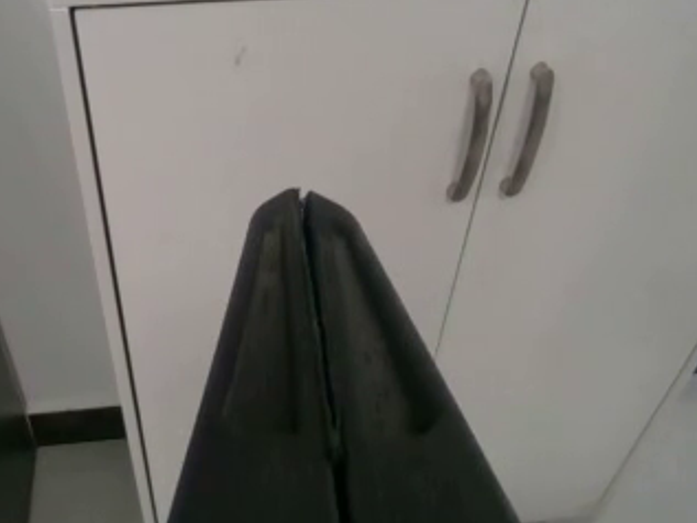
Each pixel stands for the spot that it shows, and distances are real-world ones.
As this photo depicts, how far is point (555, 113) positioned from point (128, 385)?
1.068 feet

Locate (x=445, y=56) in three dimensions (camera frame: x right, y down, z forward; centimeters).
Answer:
(4.8, -10.6, 38.5)

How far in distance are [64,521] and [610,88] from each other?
0.79 meters

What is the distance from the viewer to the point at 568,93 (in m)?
0.42

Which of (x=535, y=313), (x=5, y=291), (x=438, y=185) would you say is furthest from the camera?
(x=5, y=291)

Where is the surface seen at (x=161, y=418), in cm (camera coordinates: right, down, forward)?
(-14.1, 11.8, 53.4)

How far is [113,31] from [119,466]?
28.82 inches

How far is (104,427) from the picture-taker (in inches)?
36.91

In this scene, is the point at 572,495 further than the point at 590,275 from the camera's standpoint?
Yes

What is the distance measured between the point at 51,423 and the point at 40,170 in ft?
1.30

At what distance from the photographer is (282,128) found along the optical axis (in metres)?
0.39

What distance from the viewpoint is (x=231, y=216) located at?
420mm

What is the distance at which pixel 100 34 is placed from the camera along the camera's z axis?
32.4cm

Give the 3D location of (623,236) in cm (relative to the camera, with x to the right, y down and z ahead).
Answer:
(17.9, -1.7, 51.5)

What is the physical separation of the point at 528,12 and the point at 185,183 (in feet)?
0.65

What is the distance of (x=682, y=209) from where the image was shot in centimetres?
51.1

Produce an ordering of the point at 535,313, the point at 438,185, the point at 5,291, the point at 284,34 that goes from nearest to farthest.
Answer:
the point at 284,34
the point at 438,185
the point at 535,313
the point at 5,291

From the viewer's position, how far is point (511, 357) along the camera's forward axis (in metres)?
0.59

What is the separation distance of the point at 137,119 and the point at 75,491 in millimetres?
693

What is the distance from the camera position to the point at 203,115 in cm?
36.8

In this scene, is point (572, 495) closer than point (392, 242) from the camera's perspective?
No

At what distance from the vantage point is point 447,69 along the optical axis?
15.41 inches
